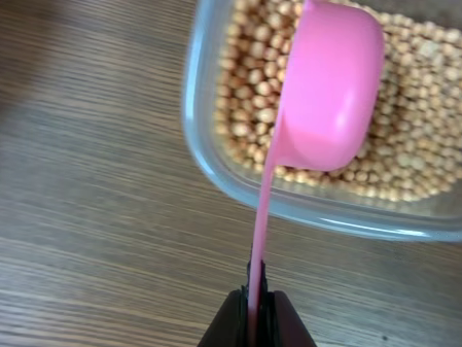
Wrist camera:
1. Figure out the distance from the fingertips to the pink scoop at 338,50.
[A] 0.157 meters
[B] 0.054 meters
[C] 0.093 meters
C
